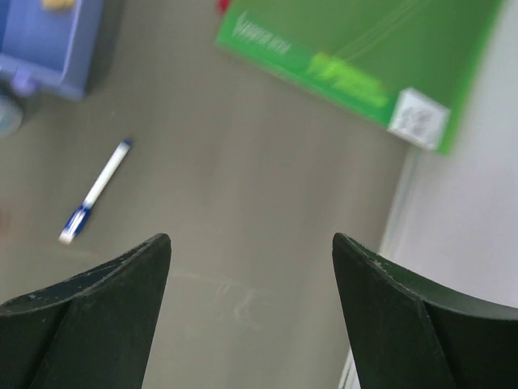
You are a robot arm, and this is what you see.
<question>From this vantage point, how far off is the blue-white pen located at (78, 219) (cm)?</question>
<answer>30.9</answer>
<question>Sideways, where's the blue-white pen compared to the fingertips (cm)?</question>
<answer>17.3 to the left</answer>
